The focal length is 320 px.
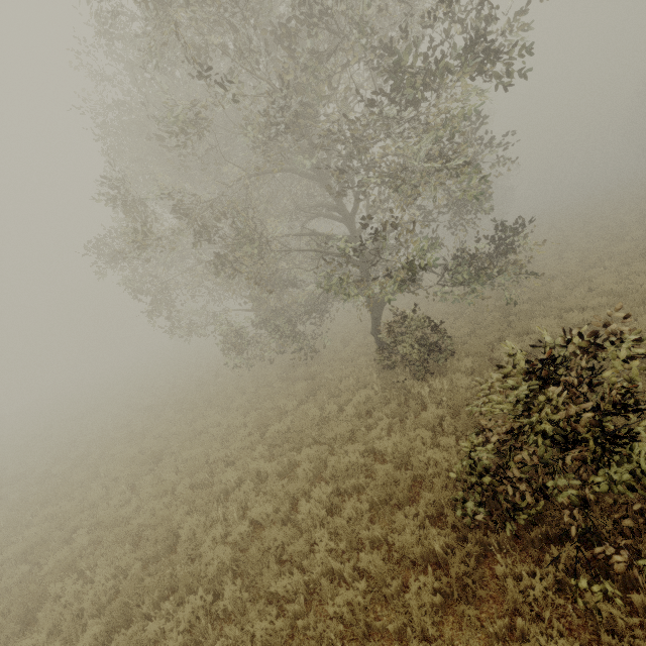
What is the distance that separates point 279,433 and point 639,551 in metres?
8.44

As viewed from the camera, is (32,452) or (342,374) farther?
(32,452)

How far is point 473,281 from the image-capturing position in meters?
11.6

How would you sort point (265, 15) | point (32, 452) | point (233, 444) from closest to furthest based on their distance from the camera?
point (265, 15)
point (233, 444)
point (32, 452)

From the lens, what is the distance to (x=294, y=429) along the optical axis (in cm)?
1016

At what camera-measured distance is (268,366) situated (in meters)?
19.4

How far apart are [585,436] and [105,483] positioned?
48.7ft

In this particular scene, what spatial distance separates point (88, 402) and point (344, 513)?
32.5 m

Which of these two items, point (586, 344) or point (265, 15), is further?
point (265, 15)

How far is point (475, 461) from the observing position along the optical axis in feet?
15.3

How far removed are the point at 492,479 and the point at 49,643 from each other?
8632 millimetres

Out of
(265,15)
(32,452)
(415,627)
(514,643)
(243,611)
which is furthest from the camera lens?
(32,452)

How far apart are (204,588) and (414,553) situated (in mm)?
3893

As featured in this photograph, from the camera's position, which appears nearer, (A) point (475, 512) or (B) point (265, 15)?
(A) point (475, 512)

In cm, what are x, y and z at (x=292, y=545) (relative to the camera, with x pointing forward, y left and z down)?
(597, 57, 411)

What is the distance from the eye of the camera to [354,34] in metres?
6.36

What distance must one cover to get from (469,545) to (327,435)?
16.9 ft

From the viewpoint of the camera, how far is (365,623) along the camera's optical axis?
4641 millimetres

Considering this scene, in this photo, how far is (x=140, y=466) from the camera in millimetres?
12250

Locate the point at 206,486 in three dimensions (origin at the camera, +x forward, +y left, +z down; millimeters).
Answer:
(9945, 3590, 5019)

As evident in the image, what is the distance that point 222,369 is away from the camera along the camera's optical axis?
21719mm

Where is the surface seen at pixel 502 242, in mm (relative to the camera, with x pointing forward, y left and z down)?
(11742, -6513, -2917)
